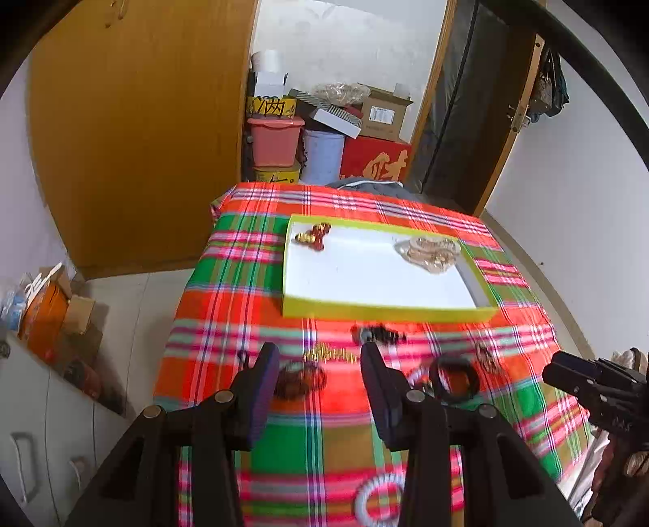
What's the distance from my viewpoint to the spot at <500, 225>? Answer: 1641 mm, roughly.
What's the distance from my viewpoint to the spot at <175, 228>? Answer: 752 mm, roughly.
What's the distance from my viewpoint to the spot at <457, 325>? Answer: 281 mm, roughly.
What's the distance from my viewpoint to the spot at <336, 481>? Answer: 150 mm, roughly.
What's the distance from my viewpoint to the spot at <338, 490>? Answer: 144 mm, roughly.
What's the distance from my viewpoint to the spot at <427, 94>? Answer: 1017 mm, roughly.
